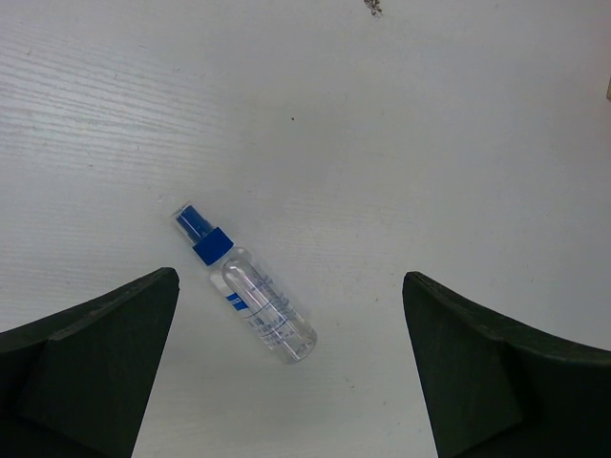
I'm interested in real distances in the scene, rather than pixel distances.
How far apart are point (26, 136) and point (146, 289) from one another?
0.552 ft

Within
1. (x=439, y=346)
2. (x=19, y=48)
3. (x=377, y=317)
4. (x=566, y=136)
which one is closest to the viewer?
(x=439, y=346)

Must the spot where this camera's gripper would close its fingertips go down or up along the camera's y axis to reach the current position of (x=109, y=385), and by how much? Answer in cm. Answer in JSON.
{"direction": "down", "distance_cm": 2.4}

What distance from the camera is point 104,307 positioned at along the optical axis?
0.101m

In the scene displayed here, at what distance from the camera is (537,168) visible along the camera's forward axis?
14.68 inches

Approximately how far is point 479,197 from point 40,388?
1.163ft

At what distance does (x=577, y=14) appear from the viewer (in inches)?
15.37

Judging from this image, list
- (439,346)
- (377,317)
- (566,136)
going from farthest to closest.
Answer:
(566,136) → (377,317) → (439,346)

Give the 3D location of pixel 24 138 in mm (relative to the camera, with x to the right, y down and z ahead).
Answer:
(-165, -57, 220)

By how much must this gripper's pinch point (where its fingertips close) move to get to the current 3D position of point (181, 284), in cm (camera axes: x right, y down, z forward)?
(-7.6, 1.7, 10.3)

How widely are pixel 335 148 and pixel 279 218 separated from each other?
72 mm

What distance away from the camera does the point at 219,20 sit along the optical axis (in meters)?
0.259

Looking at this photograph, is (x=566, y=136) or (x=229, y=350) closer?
(x=229, y=350)

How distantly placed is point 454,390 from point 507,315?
0.309m

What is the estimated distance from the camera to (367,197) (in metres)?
0.303

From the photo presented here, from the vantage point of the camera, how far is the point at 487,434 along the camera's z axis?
82 millimetres

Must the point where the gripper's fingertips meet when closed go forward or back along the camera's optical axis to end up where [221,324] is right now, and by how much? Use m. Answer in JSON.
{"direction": "forward", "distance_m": 0.113}

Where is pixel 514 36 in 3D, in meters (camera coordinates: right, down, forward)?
(0.207, -0.193, 0.359)

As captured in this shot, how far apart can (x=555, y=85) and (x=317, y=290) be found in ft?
1.087

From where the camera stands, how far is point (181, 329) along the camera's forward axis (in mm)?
253

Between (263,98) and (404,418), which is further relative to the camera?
(404,418)

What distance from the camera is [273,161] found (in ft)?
0.901

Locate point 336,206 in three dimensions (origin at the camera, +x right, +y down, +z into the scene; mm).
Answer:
(27, -22, 293)

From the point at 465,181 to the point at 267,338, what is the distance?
0.743 feet

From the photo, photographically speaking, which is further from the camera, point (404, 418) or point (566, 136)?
point (566, 136)

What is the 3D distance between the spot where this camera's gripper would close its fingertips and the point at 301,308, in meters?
0.140

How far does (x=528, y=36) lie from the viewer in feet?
1.202
